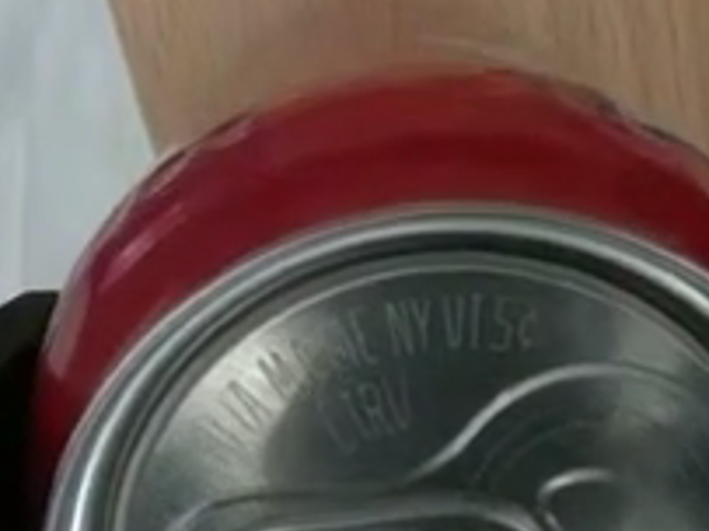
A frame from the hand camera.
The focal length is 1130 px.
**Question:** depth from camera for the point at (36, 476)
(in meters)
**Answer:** About 0.087 meters from the camera.

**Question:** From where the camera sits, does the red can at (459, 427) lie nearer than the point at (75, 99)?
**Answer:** Yes.

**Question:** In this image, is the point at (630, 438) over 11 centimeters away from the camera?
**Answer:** No.

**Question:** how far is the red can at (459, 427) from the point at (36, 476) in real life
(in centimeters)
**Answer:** My estimate is 3.4 centimeters.

